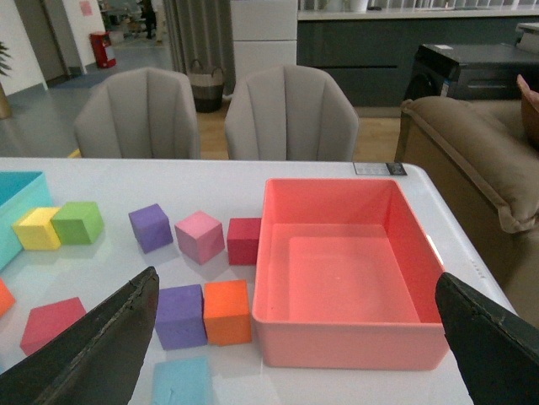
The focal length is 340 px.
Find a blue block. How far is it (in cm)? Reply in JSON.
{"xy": [182, 381], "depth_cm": 36.0}
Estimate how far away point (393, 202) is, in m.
0.62
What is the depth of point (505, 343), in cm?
7.3
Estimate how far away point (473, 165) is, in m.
1.11
